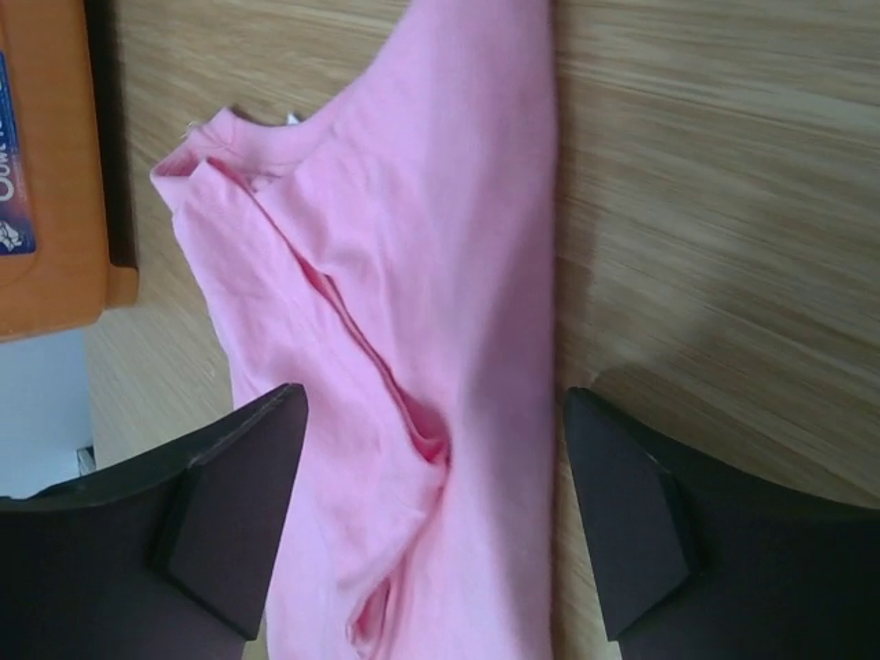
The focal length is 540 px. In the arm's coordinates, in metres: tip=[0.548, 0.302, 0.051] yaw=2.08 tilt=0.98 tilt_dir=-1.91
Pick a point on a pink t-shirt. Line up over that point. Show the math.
Pink t-shirt: pixel (367, 244)
Going straight down, the gripper lands at: (451, 388)
Offset right in the picture: about -0.047 m
Offset up in the picture: about 0.039 m
Picture right, in the arm's axes = (cos(yaw), sin(yaw)) = (cos(2.08), sin(2.08)) = (-0.487, 0.873)
Picture up, in the arm's axes = (-sin(yaw), cos(yaw)) = (-0.873, -0.487)
Move = offset right * picture right + offset up * picture up = -0.047 * (-0.487, 0.873) + 0.039 * (-0.873, -0.487) = (-0.011, -0.060) m
New position = tip + move = (0.548, 0.302) + (-0.011, -0.060) = (0.537, 0.242) m
Length of the move = sqrt((-0.011)^2 + (-0.060)^2) = 0.061 m
Lined up before moving (within 0.02 m)? 0.061 >= 0.02, so no
